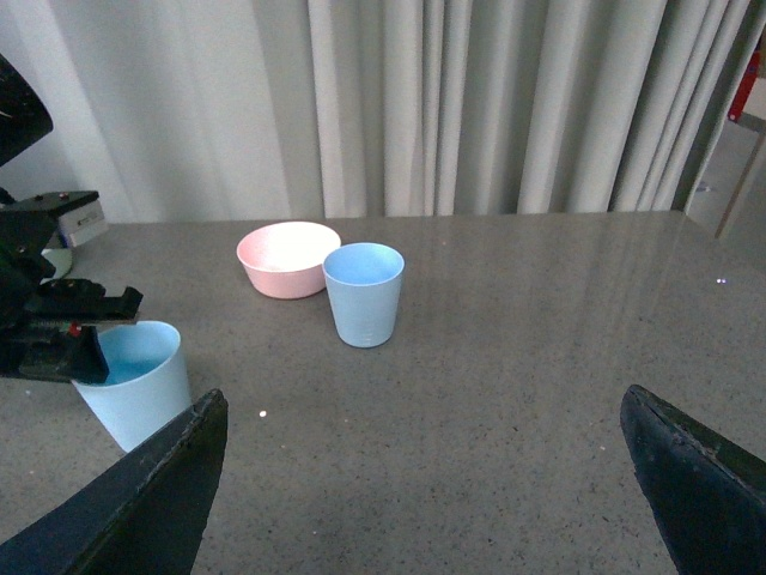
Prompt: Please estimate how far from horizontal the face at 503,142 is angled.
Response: 87 deg

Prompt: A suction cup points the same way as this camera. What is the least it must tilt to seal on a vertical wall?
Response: 33 deg

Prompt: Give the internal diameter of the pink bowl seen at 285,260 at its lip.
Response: 4.4 in

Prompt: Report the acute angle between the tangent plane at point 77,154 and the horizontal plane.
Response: 85 deg

